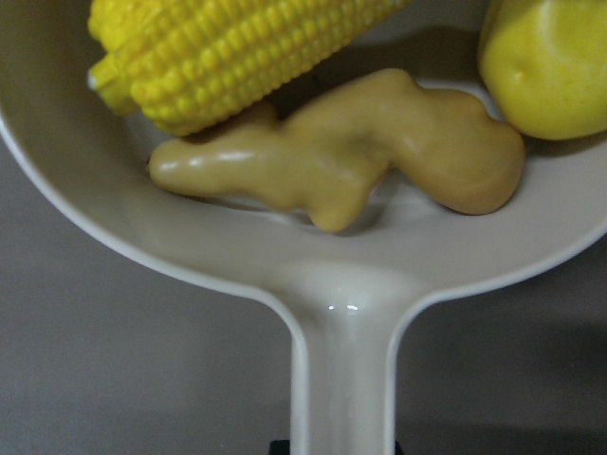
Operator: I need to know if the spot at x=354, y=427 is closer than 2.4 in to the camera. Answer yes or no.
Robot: No.
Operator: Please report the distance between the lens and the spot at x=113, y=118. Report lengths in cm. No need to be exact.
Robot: It's 17 cm away.
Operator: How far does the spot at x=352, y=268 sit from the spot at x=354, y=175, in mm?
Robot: My estimate is 36 mm.
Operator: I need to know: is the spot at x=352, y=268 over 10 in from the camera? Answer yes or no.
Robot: No.
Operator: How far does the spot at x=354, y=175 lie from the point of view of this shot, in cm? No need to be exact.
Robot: It's about 17 cm away.
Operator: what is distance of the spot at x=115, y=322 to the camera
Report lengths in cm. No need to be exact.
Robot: Somewhere near 20 cm.
